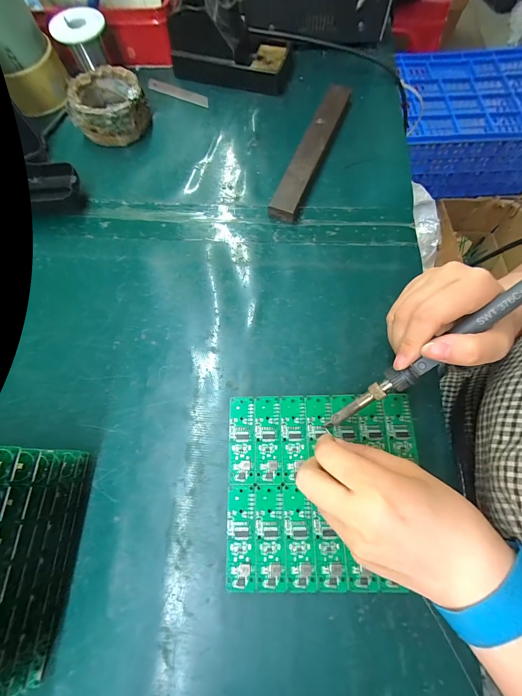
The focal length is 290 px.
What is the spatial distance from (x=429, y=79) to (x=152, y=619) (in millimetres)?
1355

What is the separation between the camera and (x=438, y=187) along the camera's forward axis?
0.919 m

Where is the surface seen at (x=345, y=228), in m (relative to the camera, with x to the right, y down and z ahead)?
(0.093, -0.131, 0.313)

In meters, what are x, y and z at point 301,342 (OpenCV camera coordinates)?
(0.038, -0.005, 0.274)

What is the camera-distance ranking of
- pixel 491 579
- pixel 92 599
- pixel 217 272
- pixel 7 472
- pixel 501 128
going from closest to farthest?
pixel 491 579 < pixel 7 472 < pixel 92 599 < pixel 217 272 < pixel 501 128

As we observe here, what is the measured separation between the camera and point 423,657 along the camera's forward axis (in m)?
0.194

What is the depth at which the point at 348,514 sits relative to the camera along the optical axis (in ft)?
0.535

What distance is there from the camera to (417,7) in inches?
36.88

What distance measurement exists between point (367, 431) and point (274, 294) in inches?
6.10

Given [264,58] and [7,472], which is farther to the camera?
[264,58]

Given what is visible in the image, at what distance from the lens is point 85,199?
13.05 inches

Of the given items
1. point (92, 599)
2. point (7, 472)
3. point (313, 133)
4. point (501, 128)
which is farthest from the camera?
point (501, 128)

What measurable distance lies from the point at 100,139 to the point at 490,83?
3.817 feet

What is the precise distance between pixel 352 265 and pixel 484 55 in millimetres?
1155

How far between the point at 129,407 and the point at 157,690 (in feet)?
0.648

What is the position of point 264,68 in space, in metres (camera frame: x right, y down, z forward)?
(0.005, -0.356, 0.365)

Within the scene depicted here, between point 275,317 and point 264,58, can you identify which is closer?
point 275,317

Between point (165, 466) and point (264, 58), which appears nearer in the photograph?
point (165, 466)

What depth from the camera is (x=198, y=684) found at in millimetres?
195

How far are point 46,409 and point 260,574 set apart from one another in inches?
9.00

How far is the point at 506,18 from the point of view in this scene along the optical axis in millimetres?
1607

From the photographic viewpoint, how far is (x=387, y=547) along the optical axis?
156 mm

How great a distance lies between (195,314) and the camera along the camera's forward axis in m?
0.287
